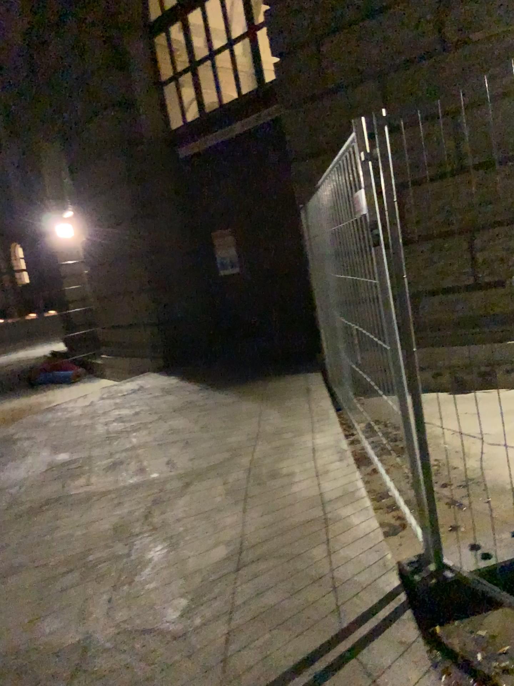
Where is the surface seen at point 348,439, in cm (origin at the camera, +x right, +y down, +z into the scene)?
(65, 73, 400)

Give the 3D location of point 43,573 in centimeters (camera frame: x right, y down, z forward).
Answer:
(-110, 123, 294)

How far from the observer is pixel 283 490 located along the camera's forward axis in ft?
11.1

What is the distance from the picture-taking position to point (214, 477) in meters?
3.75

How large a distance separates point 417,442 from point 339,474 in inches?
50.0

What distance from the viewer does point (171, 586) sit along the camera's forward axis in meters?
2.62

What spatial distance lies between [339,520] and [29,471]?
272 centimetres

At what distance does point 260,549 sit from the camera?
2.79m

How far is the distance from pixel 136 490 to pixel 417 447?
6.97 ft

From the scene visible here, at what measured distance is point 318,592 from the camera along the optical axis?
2.39 m

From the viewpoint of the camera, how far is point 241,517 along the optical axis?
10.3ft

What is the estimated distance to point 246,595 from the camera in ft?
8.04

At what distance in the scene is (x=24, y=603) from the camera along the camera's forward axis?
2707 mm

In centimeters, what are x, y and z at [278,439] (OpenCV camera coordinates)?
(17, 78, 426)

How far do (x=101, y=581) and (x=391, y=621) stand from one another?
140 cm

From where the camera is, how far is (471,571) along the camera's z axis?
86.6 inches
